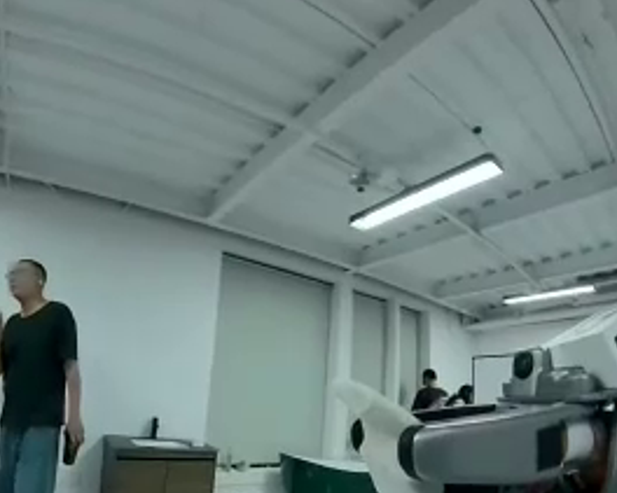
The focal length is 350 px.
**depth of pixel <237, 412>
1) 168 centimeters
2) 609 centimeters
3) 320 centimeters**
3) 320 centimeters

**depth of pixel <129, 440>
1) 136 centimeters
2) 218 centimeters**
2) 218 centimeters

**depth of pixel <382, 360>
1) 485 centimeters
2) 1060 centimeters**
1) 485 centimeters

**depth of pixel <87, 489>
1) 125 centimeters
2) 197 centimeters**
2) 197 centimeters

**depth of pixel <10, 82>
1) 175 centimeters
2) 95 centimeters**
1) 175 centimeters

